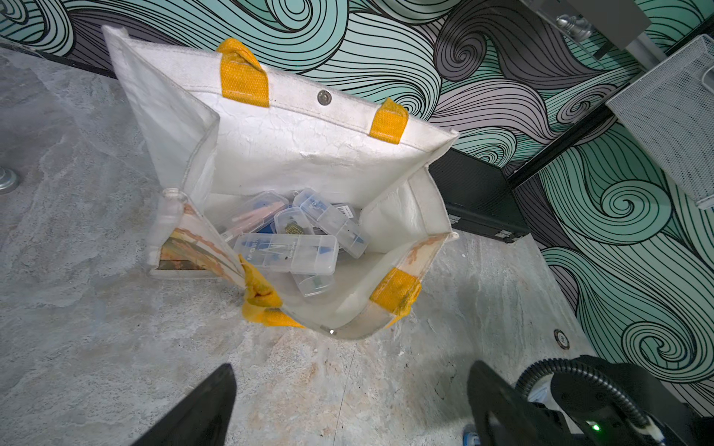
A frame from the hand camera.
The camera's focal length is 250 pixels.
* **far object the spot at pixel (378,411) vs the canvas bag near (309,146):** spot at pixel (378,411)
* **camera range to the spot at pixel (129,269) (inches):** 11
* **the spot at pixel (623,335) compared to the spot at pixel (388,17), nearer:** spot at pixel (388,17)
* **camera depth of the spot at pixel (304,57) (inches):** 18
